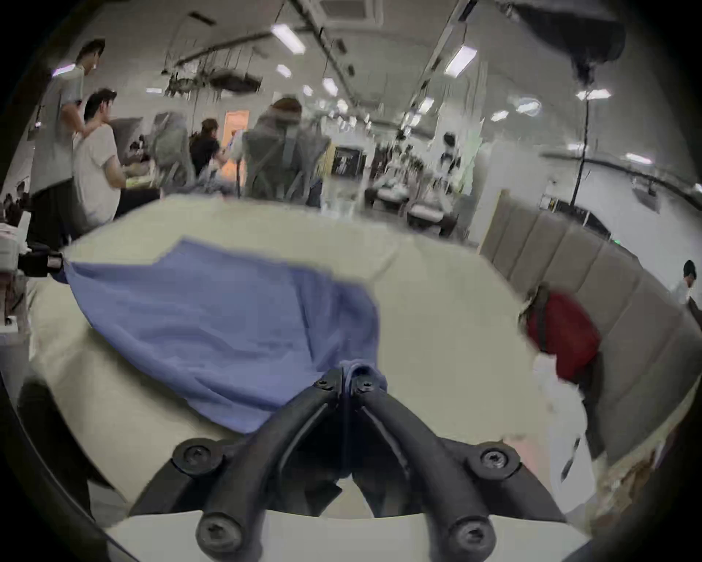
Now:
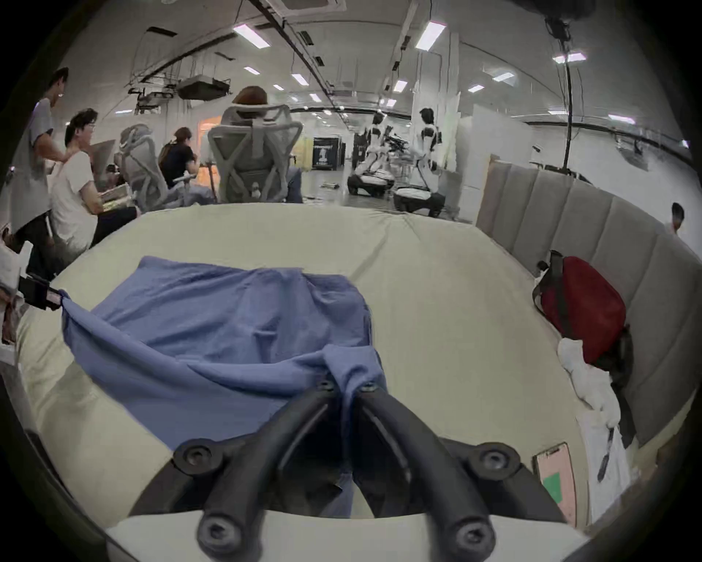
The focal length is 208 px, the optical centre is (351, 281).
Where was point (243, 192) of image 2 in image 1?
[268, 191]
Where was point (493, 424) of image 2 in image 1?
[467, 414]
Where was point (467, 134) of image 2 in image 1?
[485, 160]
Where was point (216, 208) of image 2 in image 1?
[240, 202]
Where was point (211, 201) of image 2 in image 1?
[235, 194]
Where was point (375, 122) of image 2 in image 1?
[398, 138]
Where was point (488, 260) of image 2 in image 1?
[484, 285]
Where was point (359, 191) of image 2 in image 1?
[375, 203]
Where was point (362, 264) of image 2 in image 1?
[374, 275]
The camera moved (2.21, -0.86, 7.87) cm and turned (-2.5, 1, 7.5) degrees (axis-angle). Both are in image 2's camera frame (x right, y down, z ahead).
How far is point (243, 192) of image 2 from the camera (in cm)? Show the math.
Same point in image 1: (268, 191)
Lens distortion: too large to triangulate
Estimated depth ≈ 107.5 cm
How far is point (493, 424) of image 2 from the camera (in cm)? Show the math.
Same point in image 1: (467, 414)
Lens distortion: too large to triangulate
Estimated depth ≈ 17.9 cm
